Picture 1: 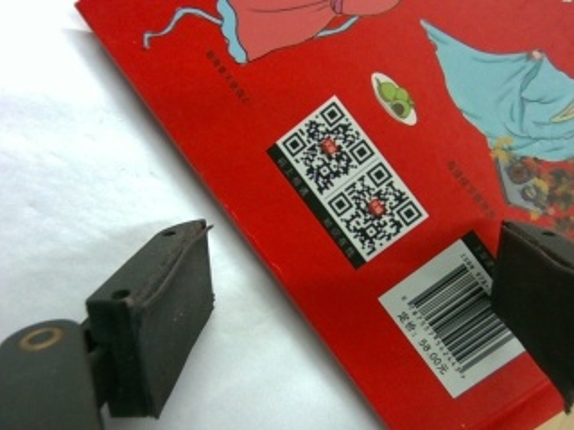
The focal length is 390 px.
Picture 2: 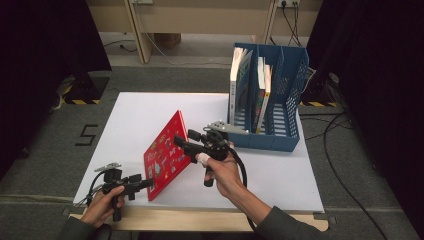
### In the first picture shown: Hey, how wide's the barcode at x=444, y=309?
0.7 in

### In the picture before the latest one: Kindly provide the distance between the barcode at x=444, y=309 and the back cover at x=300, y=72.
2.9 in

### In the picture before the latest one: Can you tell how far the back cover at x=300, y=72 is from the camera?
4.1 in

